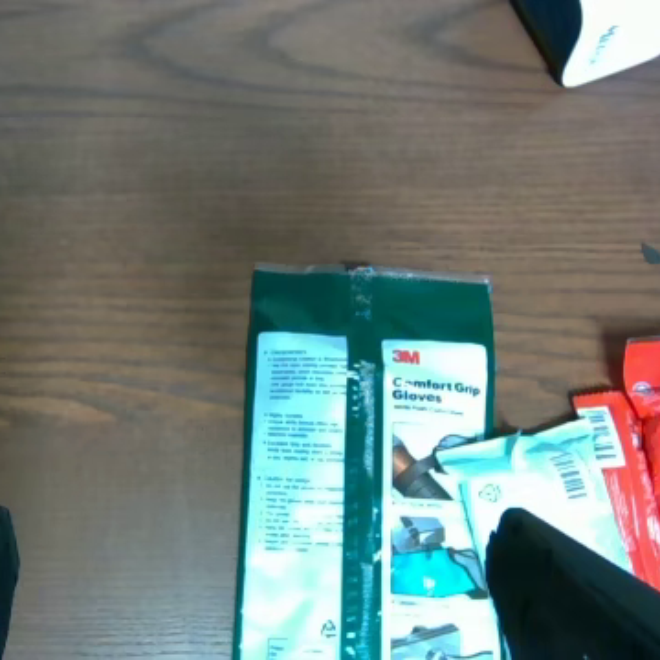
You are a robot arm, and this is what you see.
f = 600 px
### Suppose the green packet seen at <373, 363> is pushed on its right side, camera view. Does it slide toward the red packet seen at <600, 406>?
no

### To get the red packet seen at <600, 406> farther from the gripper, should someone slide it left or right in the camera image?
right

